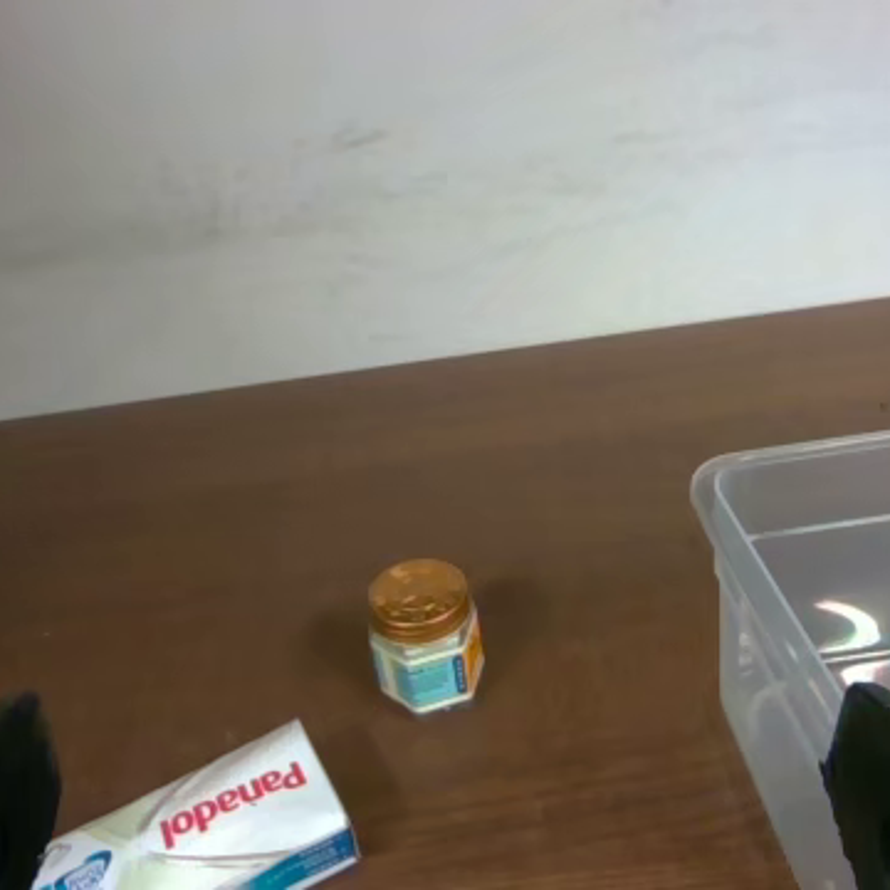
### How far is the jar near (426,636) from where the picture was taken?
~0.305 m.

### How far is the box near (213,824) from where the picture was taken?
~0.259 m.

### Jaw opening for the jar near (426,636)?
~0.044 m.

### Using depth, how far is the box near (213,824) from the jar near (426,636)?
~0.096 m.

